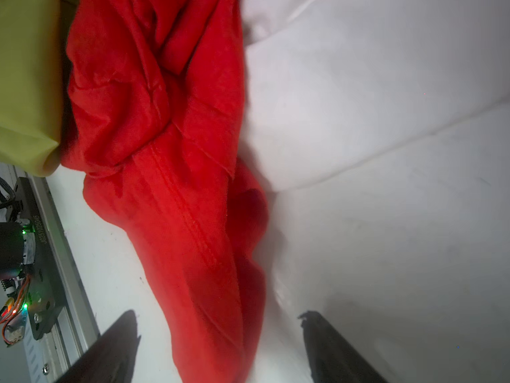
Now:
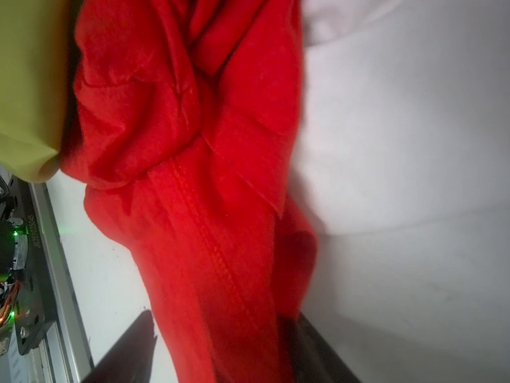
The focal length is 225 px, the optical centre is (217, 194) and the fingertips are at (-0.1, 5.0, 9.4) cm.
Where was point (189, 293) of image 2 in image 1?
[173, 256]
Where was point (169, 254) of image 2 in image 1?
[156, 227]
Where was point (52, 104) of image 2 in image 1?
[52, 104]
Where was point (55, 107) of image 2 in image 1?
[54, 107]
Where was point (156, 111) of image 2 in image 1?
[133, 105]
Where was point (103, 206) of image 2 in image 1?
[99, 193]
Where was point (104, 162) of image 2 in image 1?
[96, 149]
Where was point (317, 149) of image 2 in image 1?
[259, 124]
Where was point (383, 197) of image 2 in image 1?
[308, 155]
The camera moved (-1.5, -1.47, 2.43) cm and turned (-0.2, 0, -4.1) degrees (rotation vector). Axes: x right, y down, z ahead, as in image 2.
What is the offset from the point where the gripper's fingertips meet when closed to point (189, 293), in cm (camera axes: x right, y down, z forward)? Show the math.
Match in image 1: (173, 256)
Lens distortion: small
Without the rotation = (173, 256) rotated by (0.2, 0, 4.1) degrees = (169, 252)
Parallax in y = 252 - 293 = -41 px
Pixels from centre = 252 - 194 = 58 px
Depth = (focal length * move down - pixels from centre * move ahead) / parallax = (225 * (-1.47) - 58 * 2.43) / (-41) = (-330.75 - 140.94) / (-41) = -471.69 / (-41) = 11.5 cm
Right of the camera: about -1.4 cm
Down from the camera: about 4.7 cm
From the fingertips = (right, down, depth) - fingertips = (-1.4, 4.7, 11.5) - (-0.1, 5.0, 9.4) = (-1.3, -0.3, 2.1) cm
Between the fingers? no
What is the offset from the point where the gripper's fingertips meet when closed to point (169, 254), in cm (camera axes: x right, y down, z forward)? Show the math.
Match in image 1: (156, 227)
Lens distortion: small
Without the rotation = (156, 227) rotated by (0.2, 0, 4.1) degrees = (154, 222)
Parallax in y = 222 - 254 = -32 px
Pixels from centre = 222 - 194 = 28 px
Depth = (focal length * move down - pixels from centre * move ahead) / parallax = (225 * (-1.47) - 28 * 2.43) / (-32) = (-330.75 - 68.04) / (-32) = -398.79 / (-32) = 12.5 cm
Right of the camera = (x - centre x) * depth / focal length = (169 - 217) * 12.5 / 225 = -2.7 cm
Down from the camera = (y - centre y) * depth / focal length = (254 - 194) * 12.5 / 225 = 3.3 cm
From the fingertips = (right, down, depth) - fingertips = (-2.7, 3.3, 12.5) - (-0.1, 5.0, 9.4) = (-2.6, -1.7, 3.1) cm
Between the fingers? no
